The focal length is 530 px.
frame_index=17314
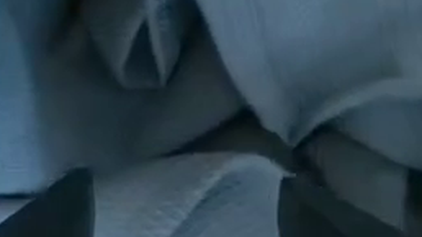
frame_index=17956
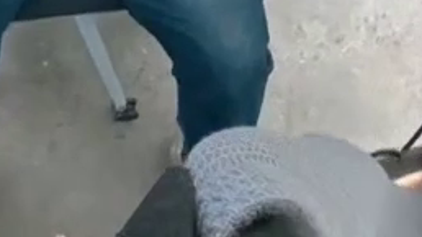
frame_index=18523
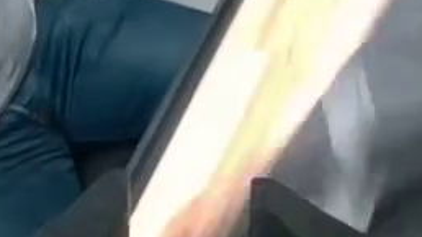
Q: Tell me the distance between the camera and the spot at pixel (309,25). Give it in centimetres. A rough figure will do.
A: 30 centimetres.
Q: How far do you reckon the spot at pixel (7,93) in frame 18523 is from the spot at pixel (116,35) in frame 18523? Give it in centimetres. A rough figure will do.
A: 18 centimetres.
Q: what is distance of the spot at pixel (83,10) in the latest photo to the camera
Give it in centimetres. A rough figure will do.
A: 79 centimetres.
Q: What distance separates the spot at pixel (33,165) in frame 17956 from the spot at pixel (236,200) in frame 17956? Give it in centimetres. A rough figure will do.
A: 117 centimetres.
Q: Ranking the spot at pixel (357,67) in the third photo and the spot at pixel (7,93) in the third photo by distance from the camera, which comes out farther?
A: The spot at pixel (7,93) in the third photo.
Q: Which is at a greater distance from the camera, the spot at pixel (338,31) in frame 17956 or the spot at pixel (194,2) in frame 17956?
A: The spot at pixel (338,31) in frame 17956.
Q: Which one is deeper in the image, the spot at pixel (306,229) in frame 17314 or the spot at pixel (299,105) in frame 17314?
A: The spot at pixel (299,105) in frame 17314.
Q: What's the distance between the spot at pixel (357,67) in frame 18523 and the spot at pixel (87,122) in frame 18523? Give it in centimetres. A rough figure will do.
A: 58 centimetres.
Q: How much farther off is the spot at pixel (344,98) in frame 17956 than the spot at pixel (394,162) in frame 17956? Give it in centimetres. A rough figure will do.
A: 97 centimetres.
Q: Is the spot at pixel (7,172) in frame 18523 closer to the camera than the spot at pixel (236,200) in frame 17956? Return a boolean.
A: False
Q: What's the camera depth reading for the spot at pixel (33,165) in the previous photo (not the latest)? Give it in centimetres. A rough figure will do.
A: 118 centimetres.
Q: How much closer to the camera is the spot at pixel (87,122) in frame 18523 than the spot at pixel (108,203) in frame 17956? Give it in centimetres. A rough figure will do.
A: 41 centimetres.
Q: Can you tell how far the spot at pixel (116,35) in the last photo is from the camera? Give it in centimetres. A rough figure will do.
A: 76 centimetres.
